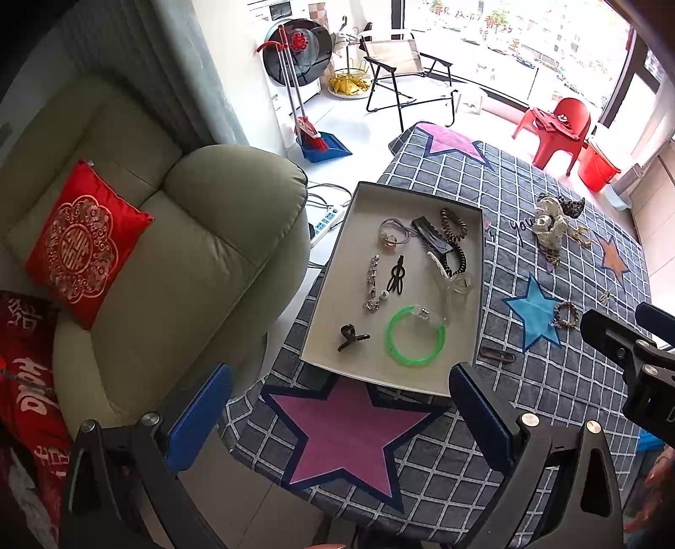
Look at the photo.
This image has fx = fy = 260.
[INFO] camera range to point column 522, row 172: 45 cm.
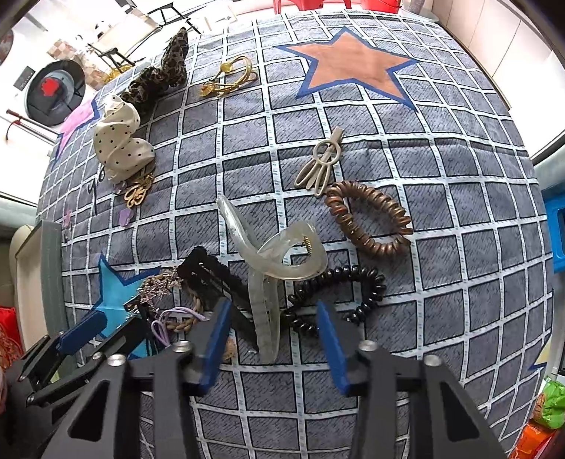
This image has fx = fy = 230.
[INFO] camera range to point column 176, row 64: 16 cm.
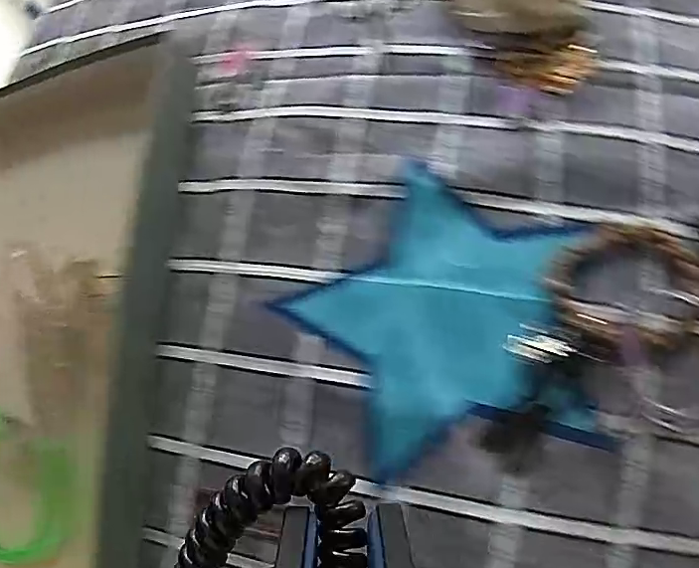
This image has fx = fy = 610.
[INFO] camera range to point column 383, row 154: 26 cm.
